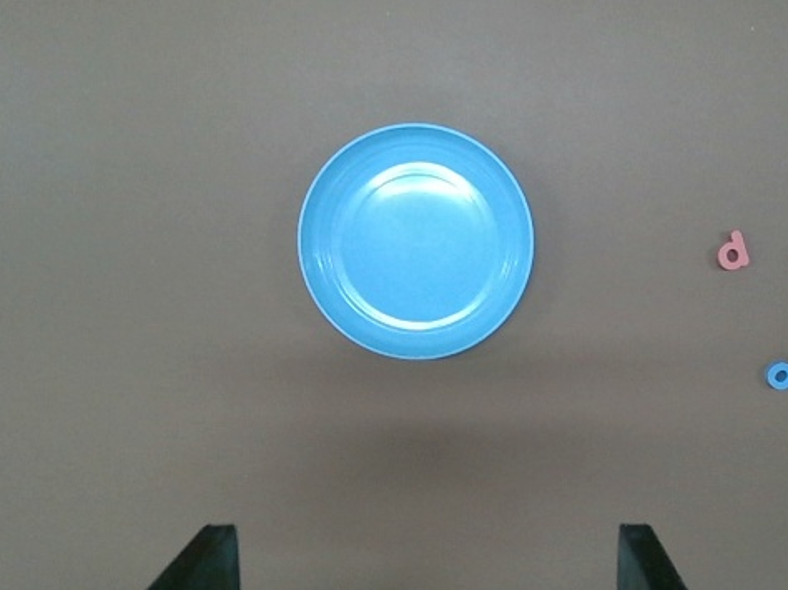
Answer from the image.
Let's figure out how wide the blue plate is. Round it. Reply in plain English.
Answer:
The width of the blue plate is 8 inches.
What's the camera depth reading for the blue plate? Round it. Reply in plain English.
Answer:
From where the picture was taken, the blue plate is about 22 inches away.
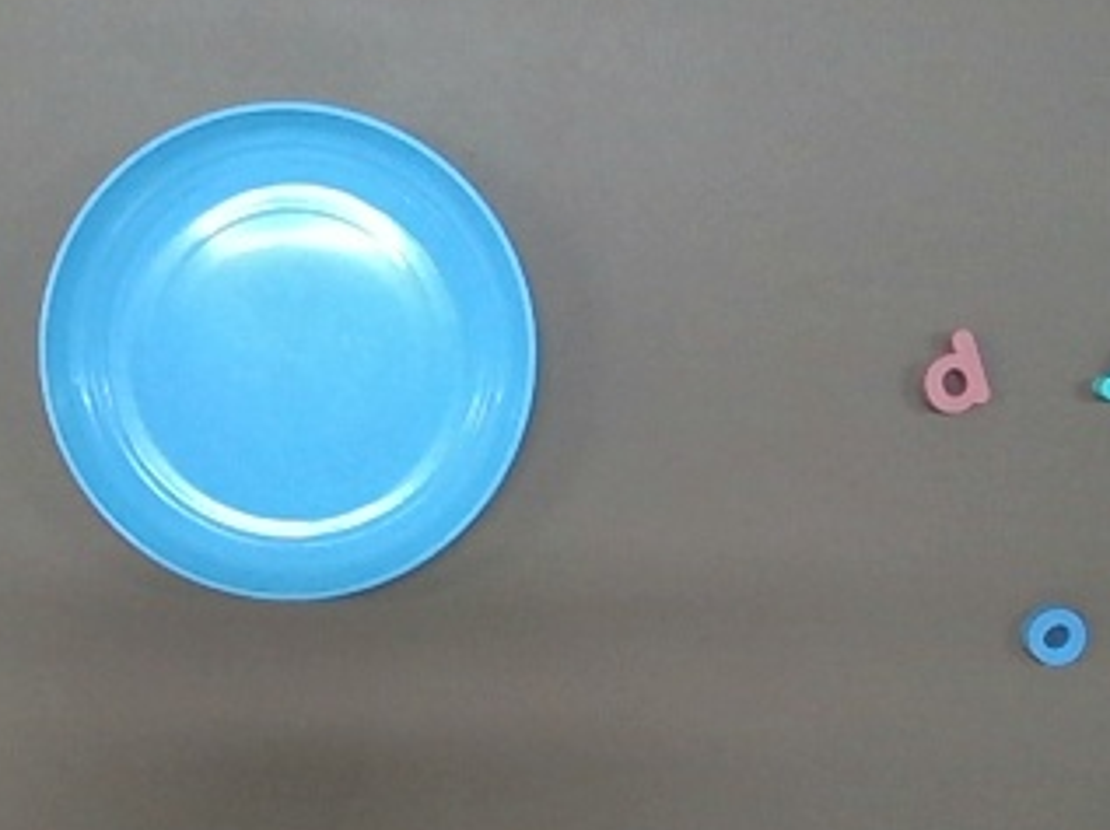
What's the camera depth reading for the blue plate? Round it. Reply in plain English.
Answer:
From where the picture was taken, the blue plate is about 22 inches away.
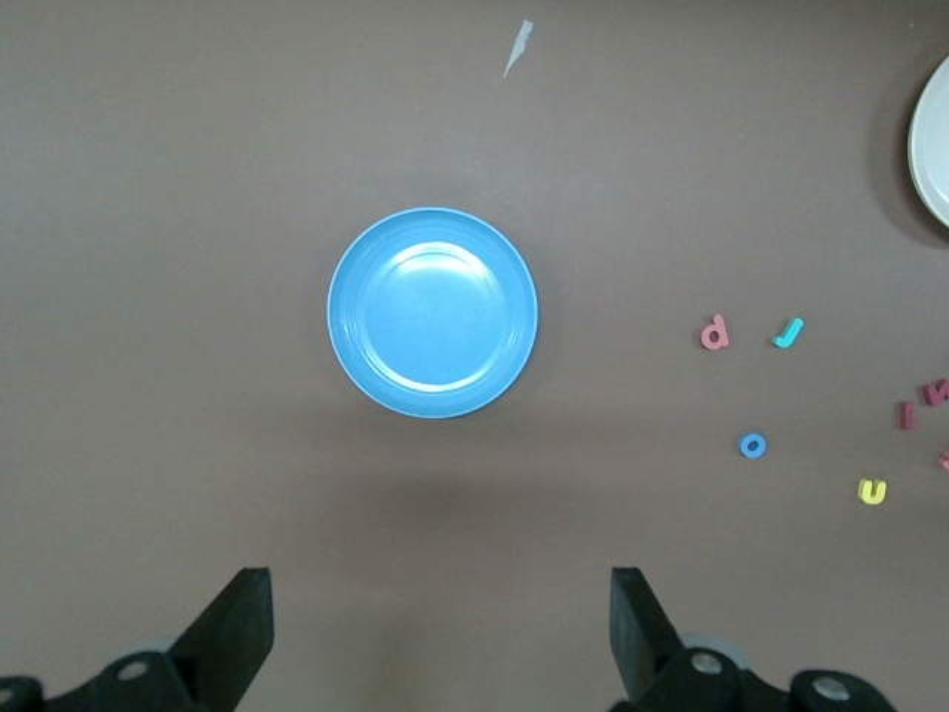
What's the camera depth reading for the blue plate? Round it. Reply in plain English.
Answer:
From where the picture was taken, the blue plate is about 22 inches away.
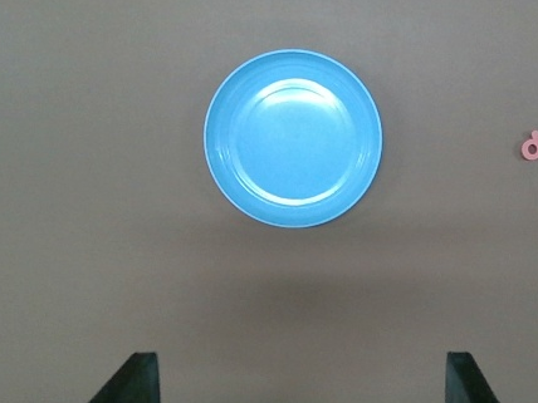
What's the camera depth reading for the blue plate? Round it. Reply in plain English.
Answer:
From where the picture was taken, the blue plate is about 22 inches away.
